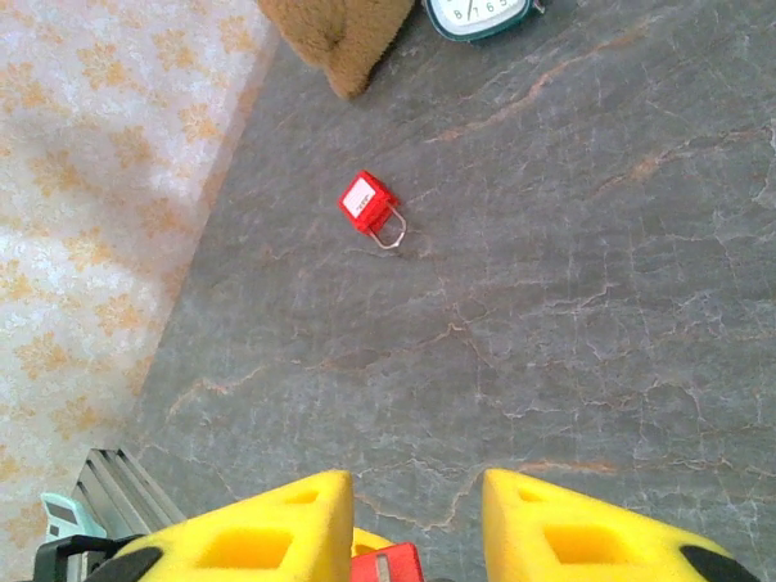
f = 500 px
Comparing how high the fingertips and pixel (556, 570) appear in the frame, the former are higher.
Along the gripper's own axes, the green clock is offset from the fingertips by 34 millimeters to the right, 102 millimeters up and 375 millimeters forward.
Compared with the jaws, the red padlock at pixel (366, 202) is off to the left.
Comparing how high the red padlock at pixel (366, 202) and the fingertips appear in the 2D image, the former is higher.
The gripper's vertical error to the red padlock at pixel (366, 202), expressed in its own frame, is 32 millimeters down.
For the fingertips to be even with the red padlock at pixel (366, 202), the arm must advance 334 millimeters.
